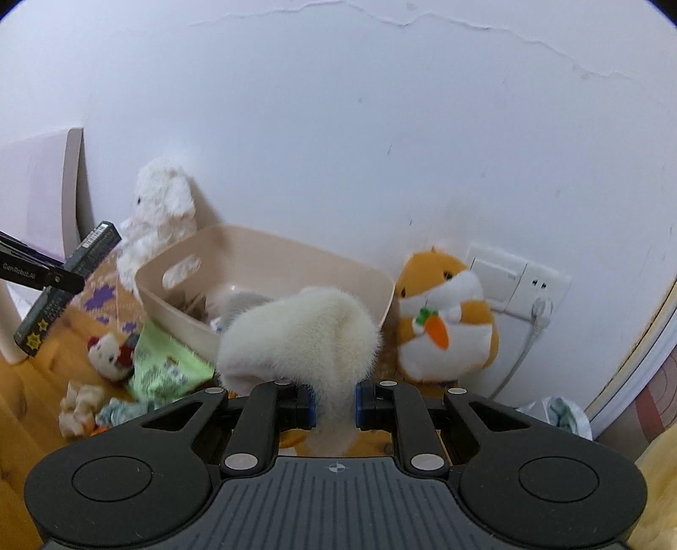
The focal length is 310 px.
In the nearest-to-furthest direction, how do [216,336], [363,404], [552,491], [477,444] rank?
[552,491], [477,444], [363,404], [216,336]

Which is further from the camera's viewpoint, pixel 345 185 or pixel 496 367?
pixel 496 367

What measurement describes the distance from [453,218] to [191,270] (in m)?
0.384

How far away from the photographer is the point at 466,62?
0.878 feet

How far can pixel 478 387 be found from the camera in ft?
1.695

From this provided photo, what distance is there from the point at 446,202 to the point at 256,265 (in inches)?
11.71

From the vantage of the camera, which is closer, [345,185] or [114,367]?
[114,367]

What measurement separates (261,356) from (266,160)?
1.259ft

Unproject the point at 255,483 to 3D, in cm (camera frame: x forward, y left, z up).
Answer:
(5.2, 1.5, -3.4)

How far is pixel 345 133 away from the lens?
0.363 metres

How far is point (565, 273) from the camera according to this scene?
0.368 m

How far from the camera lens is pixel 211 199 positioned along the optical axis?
47.2 cm

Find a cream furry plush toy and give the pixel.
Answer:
(305, 339)

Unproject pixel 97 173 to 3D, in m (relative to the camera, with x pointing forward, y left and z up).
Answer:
(0.510, 0.520, 0.287)

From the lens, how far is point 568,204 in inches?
12.51

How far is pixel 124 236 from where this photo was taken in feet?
1.429

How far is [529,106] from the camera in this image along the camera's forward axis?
272mm

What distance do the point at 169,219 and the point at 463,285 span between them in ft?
1.370
